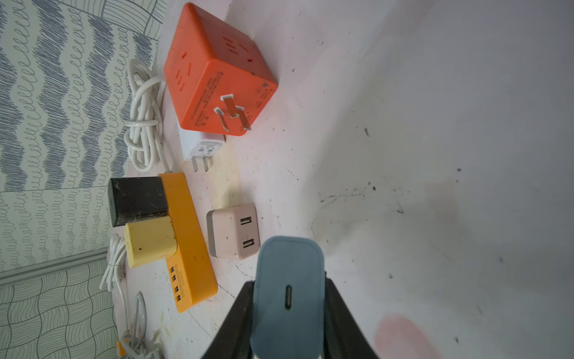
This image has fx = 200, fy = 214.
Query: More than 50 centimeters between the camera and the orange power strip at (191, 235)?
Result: No.
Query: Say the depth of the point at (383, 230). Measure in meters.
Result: ~0.117 meters.
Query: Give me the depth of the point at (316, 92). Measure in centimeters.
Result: ~14.1 centimeters.
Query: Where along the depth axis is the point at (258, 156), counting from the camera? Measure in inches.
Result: ~7.2 inches.
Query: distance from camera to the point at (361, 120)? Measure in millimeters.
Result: ~122 millimeters.
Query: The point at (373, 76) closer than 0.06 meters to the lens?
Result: No.
